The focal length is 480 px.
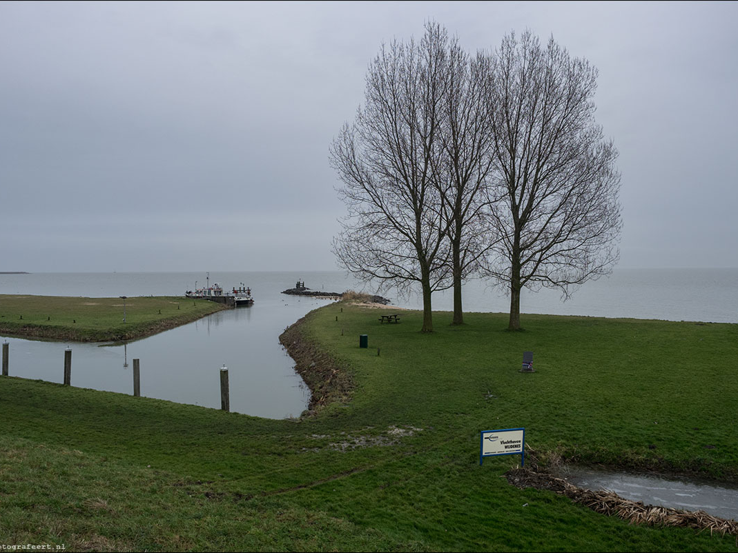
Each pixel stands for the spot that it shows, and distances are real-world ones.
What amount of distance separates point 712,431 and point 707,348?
11953 mm

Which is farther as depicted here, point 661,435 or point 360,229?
point 360,229

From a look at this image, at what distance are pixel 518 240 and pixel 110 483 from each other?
26.1m

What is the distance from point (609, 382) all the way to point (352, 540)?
40.9ft

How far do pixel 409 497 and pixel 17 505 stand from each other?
5898 mm

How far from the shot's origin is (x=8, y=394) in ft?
49.6

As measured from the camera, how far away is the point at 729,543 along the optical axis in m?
7.08

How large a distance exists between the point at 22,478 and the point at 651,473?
1169 centimetres

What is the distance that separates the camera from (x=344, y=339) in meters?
26.9

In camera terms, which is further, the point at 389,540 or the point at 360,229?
the point at 360,229

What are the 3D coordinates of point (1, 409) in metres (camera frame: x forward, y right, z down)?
(13.16, -10.14, 3.68)

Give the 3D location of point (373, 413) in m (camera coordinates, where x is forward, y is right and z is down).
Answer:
(13.52, 0.14, 3.86)

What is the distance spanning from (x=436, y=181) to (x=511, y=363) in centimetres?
1286

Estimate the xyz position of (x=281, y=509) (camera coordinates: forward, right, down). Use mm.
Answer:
(7592, -1388, 3703)

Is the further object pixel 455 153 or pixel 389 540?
pixel 455 153

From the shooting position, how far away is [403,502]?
812 centimetres

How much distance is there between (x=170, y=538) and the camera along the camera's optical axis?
6.27 m

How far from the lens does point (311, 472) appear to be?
30.5 feet

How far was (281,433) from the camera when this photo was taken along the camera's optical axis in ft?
39.6

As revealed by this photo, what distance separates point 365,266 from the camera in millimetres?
29015

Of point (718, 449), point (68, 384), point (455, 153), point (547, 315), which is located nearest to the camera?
point (718, 449)

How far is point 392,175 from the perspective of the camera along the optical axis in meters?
28.1

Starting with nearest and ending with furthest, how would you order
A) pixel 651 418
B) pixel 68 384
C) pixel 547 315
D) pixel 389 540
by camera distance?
pixel 389 540, pixel 651 418, pixel 68 384, pixel 547 315
